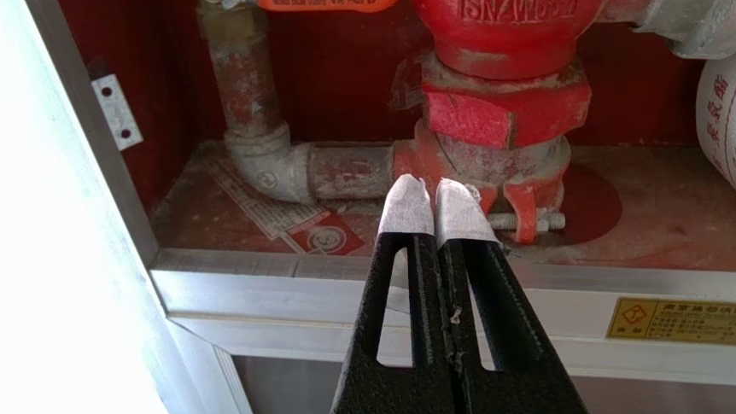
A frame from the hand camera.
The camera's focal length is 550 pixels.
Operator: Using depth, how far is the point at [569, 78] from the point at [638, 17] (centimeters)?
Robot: around 4.2 centimeters
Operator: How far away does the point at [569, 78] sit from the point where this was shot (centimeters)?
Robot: around 28.6 centimeters
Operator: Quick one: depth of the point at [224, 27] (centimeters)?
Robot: around 30.8 centimeters
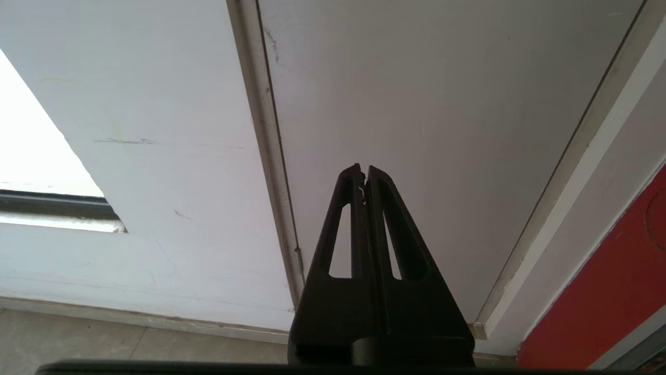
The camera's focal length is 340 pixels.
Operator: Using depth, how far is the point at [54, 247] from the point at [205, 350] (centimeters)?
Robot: around 56.8 centimeters
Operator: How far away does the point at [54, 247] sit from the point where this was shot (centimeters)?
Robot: around 96.8 centimeters
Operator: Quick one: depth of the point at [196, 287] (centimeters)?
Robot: around 100.8 centimeters
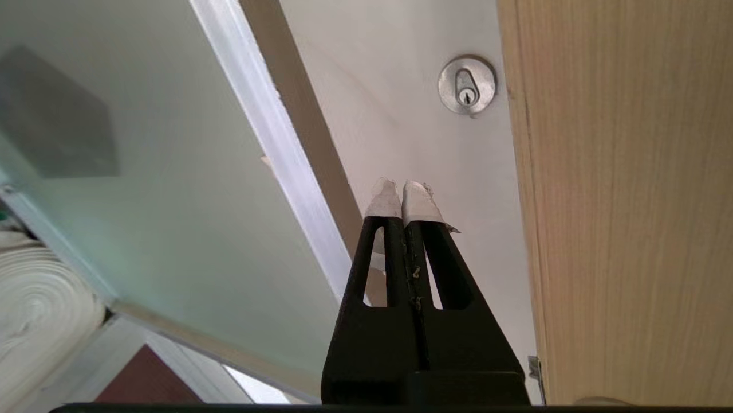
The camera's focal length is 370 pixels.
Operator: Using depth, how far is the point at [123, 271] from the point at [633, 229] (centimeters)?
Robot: around 58.6 centimeters
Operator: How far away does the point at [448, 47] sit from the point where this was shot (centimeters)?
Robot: around 31.2 centimeters
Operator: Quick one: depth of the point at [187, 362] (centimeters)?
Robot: around 74.2 centimeters
